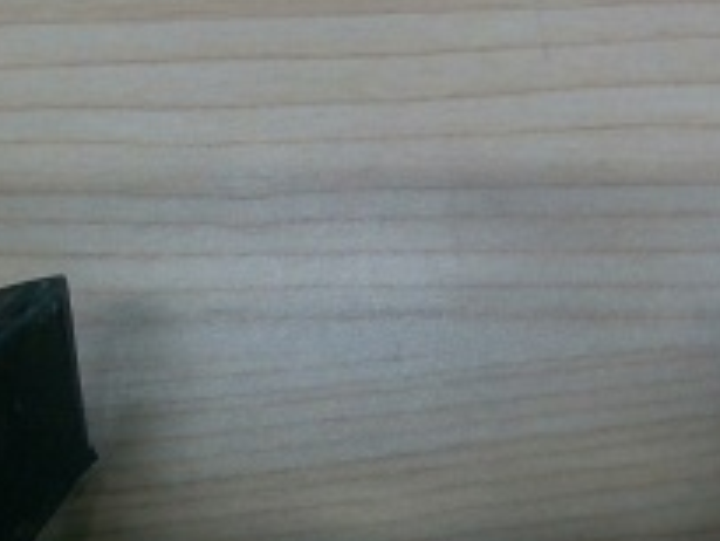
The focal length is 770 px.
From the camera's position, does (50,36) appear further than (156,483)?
Yes

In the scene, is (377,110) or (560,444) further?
(377,110)

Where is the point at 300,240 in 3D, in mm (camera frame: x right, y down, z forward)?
(-9, -4, 112)

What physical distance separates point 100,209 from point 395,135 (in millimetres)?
46

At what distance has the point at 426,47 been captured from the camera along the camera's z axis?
12.6 centimetres

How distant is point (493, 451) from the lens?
0.319 feet

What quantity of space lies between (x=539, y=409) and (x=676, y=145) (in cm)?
4.7

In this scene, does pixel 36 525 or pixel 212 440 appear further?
pixel 212 440

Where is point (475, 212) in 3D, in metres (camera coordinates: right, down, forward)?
(0.017, -0.009, 0.112)

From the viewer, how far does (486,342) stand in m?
0.10

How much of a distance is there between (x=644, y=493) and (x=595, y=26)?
0.247 feet

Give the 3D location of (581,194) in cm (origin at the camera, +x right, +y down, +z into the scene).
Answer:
(3.3, -1.1, 11.2)

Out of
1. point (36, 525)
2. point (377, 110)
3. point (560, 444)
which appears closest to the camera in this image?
point (36, 525)

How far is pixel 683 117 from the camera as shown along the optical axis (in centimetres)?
11.7

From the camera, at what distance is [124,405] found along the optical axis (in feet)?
0.34

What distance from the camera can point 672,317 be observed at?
0.10 m

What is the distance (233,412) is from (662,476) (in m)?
0.06

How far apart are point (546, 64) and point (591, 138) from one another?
0.01m

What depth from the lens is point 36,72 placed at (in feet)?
0.42

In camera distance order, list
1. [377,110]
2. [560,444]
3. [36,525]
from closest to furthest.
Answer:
[36,525], [560,444], [377,110]

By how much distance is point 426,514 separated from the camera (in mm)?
95

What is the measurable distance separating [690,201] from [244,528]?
78 mm

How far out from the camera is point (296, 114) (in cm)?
12.2
